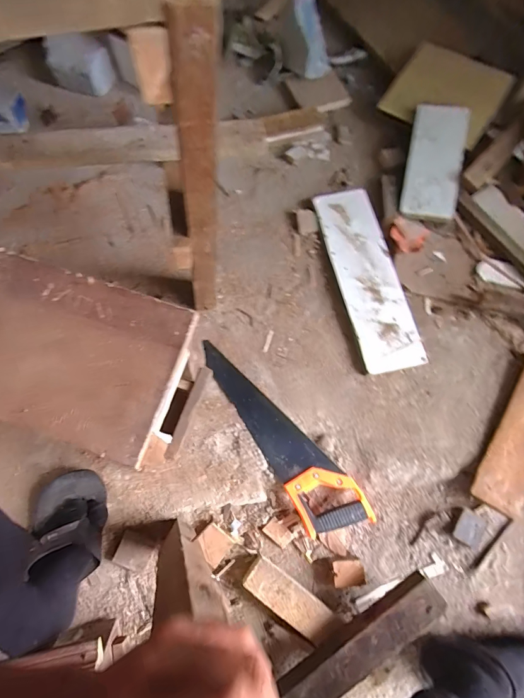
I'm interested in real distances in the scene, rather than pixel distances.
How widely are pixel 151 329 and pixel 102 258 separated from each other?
0.366 m

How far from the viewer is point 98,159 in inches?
20.63

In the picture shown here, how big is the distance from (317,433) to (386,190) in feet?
1.793

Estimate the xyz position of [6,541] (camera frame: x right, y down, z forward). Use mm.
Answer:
(-318, 242, 408)

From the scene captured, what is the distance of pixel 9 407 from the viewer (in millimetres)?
429

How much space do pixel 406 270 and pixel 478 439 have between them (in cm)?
36.0

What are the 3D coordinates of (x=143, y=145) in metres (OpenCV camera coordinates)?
(-0.173, -0.288, 0.537)

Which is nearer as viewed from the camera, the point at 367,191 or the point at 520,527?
the point at 520,527

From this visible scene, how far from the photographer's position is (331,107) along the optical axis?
3.138 ft

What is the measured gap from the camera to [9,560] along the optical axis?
1.332 feet

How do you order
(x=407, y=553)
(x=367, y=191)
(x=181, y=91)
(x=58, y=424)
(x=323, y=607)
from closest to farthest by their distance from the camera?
1. (x=181, y=91)
2. (x=58, y=424)
3. (x=323, y=607)
4. (x=407, y=553)
5. (x=367, y=191)

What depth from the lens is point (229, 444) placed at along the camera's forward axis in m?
0.654

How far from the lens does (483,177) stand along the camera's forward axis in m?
0.853

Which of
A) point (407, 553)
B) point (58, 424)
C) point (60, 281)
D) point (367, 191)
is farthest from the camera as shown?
point (367, 191)

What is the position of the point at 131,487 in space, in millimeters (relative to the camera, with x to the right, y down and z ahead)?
(-233, 249, 610)

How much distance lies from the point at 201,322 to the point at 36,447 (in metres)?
0.382

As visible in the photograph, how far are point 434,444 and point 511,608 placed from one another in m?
0.307

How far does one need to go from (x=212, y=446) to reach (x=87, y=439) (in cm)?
26.3

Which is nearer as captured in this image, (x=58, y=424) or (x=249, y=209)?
(x=58, y=424)

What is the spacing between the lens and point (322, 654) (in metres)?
0.542

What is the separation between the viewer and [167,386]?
46.2 centimetres

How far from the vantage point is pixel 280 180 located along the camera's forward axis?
88.8 cm

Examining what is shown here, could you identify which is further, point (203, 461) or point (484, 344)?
point (484, 344)
